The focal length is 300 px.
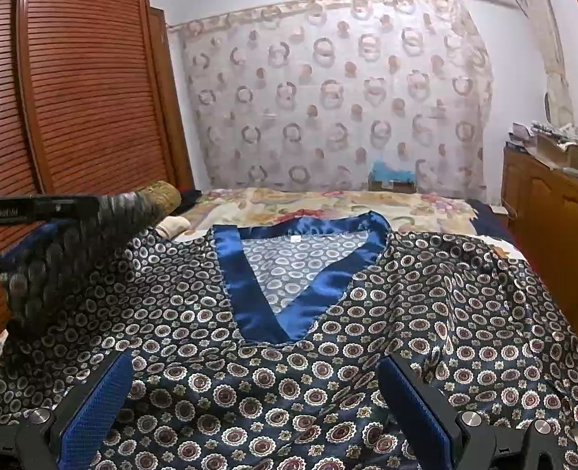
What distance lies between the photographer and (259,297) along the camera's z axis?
0.278m

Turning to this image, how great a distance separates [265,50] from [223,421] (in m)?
2.238

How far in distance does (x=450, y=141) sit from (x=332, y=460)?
2.142 meters

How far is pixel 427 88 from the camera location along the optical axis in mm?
1680

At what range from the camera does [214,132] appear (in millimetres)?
2201

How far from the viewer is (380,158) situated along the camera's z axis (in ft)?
6.527

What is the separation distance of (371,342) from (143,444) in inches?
7.08

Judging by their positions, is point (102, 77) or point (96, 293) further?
point (102, 77)

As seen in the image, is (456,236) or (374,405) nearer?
(374,405)

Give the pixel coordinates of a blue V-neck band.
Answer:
(244, 282)

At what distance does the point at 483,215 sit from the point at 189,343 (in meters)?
1.352

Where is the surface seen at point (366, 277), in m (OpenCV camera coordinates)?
(0.077, 0.041, 0.285)

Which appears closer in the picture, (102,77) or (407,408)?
(407,408)

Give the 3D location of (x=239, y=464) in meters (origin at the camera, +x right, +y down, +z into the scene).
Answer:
(-0.026, 0.132, 0.131)

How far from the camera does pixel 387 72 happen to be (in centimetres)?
172.8

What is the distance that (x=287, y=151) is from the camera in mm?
2138

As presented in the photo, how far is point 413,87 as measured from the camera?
1715 millimetres

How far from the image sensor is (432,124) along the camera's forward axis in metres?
1.774

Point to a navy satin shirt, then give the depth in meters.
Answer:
(263, 407), 0.168 meters

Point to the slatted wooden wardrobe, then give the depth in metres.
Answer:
(71, 95), 0.746 metres
